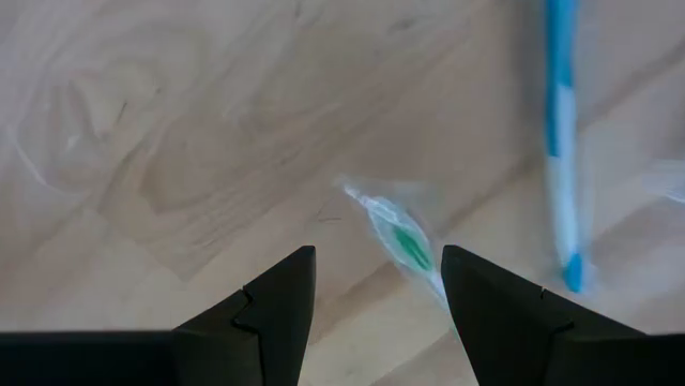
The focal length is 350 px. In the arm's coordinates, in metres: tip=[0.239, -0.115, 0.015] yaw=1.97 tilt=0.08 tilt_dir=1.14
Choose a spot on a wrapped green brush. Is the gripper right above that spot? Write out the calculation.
Wrapped green brush: at (401, 240)
Where the gripper would land: (369, 224)
Gap right in the image ≈ 0.013 m
Gap up in the image ≈ -0.006 m
Image right, in the arm's axes = (cos(yaw), sin(yaw)) = (cos(1.97), sin(1.97)) = (-0.389, 0.921)
Image up, in the arm's axes = (-sin(yaw), cos(yaw)) = (-0.921, -0.389)
Move = gap right × image right + gap up × image up = 0.013 × (-0.389, 0.921) + (-0.006) × (-0.921, -0.389) = (0.000, 0.014) m
Goal = tip + move = (0.239, -0.115) + (0.000, 0.014) = (0.239, -0.101) m
Distance to move = √(0.000² + 0.014²) = 0.014 m
Lined up (within 0.02 m)? 0.014 < 0.02, so yes
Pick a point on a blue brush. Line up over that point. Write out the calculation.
Blue brush: at (562, 139)
Where the gripper would land: (369, 224)
Gap right in the image ≈ 0.064 m
Gap up in the image ≈ 0.033 m
Image right, in the arm's axes = (cos(yaw), sin(yaw)) = (cos(1.97), sin(1.97)) = (-0.389, 0.921)
Image up, in the arm's axes = (-sin(yaw), cos(yaw)) = (-0.921, -0.389)
Move = gap right × image right + gap up × image up = 0.064 × (-0.389, 0.921) + 0.033 × (-0.921, -0.389) = (-0.055, 0.046) m
Goal = tip + move = (0.239, -0.115) + (-0.055, 0.046) = (0.184, -0.069) m
Distance to move = √((-0.055)² + 0.046²) = 0.072 m
Lined up before the move (within 0.02 m)? 0.072 ≥ 0.02, so no
